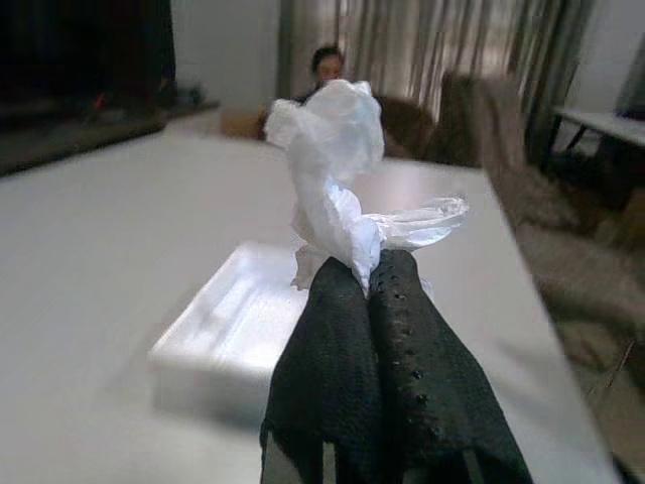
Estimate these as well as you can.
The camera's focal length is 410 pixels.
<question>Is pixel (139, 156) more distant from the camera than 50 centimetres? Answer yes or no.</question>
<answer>yes</answer>
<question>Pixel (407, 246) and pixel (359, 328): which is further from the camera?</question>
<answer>Probably pixel (407, 246).</answer>
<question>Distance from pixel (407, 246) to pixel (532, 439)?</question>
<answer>Somewhere around 18.9 centimetres.</answer>
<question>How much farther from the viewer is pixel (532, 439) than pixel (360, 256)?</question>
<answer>My estimate is 14.8 centimetres.</answer>
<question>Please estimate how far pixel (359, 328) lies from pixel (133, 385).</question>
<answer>Approximately 22.1 centimetres.</answer>
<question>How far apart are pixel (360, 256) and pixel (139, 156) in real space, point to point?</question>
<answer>Close to 83.5 centimetres.</answer>
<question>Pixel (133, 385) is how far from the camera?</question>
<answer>I'd say 23.8 centimetres.</answer>
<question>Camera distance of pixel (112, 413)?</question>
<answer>I'd say 22.1 centimetres.</answer>
